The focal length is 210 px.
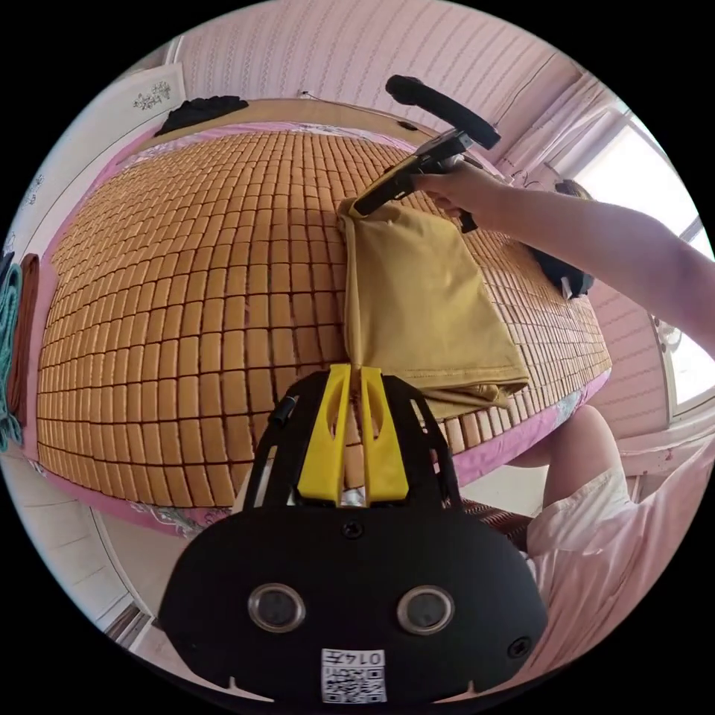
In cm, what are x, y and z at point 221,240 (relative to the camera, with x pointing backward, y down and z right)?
(-21.4, -16.5, -18.5)

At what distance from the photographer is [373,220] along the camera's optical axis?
24.5 centimetres

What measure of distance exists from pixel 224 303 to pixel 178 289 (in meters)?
0.071

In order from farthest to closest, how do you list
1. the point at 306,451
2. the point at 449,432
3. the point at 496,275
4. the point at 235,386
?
the point at 496,275 > the point at 449,432 > the point at 235,386 > the point at 306,451

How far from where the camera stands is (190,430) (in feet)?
0.501

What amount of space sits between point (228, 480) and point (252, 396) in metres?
0.083

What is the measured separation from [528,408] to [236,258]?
0.482 m

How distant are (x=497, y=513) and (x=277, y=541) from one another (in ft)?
2.097

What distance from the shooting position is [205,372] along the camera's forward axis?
17.2 centimetres

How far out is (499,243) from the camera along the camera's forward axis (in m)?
0.420

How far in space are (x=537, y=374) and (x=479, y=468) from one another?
22.1 centimetres

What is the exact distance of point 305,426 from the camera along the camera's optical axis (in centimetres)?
8.1

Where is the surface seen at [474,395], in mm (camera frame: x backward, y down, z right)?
(-242, 40, 144)

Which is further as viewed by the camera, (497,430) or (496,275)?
(496,275)

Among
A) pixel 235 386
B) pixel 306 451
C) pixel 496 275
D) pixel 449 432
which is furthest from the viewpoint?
pixel 496 275

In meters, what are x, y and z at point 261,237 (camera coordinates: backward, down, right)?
(-0.229, -0.166, -0.131)

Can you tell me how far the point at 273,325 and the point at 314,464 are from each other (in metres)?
0.172

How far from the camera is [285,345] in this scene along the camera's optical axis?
0.664 feet

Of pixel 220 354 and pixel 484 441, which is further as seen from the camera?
pixel 484 441

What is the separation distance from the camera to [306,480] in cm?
6.2

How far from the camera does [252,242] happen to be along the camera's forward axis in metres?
0.223

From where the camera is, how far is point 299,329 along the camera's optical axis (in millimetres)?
210

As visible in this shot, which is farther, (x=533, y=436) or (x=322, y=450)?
(x=533, y=436)
